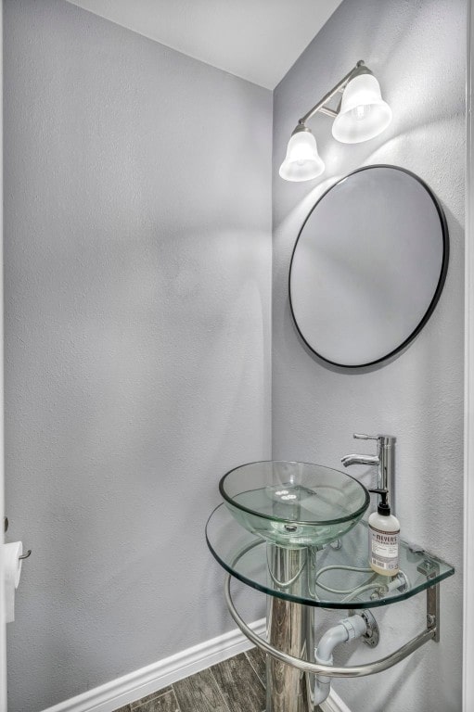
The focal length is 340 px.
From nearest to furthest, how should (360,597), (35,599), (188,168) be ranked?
(360,597) < (35,599) < (188,168)

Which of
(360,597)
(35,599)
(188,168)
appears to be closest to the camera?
(360,597)

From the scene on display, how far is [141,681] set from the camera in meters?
1.21

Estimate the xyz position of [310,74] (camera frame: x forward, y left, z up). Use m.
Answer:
(1.26, -0.27, 1.05)

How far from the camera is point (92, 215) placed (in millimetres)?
1138

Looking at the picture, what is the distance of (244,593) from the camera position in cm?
143

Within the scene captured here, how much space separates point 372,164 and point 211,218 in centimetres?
60

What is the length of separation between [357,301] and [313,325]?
0.67 feet

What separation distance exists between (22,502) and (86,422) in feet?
0.96

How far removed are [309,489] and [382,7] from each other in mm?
1427

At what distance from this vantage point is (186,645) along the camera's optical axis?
51.2 inches

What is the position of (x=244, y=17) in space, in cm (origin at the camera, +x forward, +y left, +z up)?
(118, -3, 117)

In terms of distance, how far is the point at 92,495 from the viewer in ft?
3.74

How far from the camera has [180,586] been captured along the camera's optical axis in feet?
4.21

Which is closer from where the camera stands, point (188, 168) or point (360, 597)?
point (360, 597)

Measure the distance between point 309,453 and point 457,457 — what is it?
56 centimetres

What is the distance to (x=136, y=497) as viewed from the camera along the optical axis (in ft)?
3.95

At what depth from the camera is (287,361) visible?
4.52ft

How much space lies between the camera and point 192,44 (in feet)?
4.13

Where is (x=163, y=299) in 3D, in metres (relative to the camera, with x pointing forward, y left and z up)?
(1.25, 0.27, 0.21)

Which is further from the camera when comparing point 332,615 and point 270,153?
point 270,153

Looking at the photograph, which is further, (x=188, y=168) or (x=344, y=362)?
(x=188, y=168)

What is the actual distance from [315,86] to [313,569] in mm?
1576
